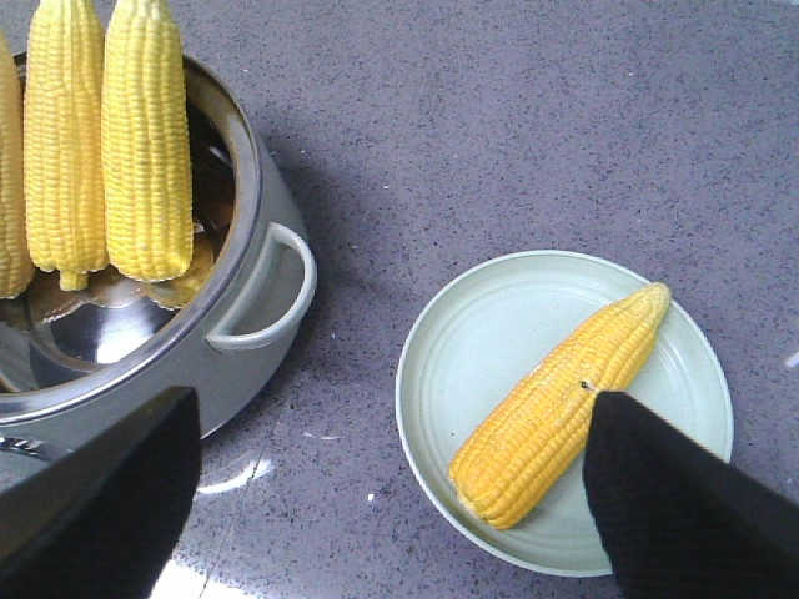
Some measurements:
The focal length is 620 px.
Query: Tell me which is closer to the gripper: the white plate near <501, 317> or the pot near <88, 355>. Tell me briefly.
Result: Nearer: the white plate
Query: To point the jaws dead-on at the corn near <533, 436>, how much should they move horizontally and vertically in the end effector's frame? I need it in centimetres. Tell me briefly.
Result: Shift 7.5 cm right and 13.1 cm down.
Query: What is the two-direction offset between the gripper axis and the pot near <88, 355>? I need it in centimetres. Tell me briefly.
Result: Shift 20.0 cm left and 12.0 cm down.
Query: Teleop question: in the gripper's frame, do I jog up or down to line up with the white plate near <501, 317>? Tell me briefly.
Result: Go down.
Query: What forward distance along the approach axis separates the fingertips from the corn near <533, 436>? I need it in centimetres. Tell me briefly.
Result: 18.6 cm more.
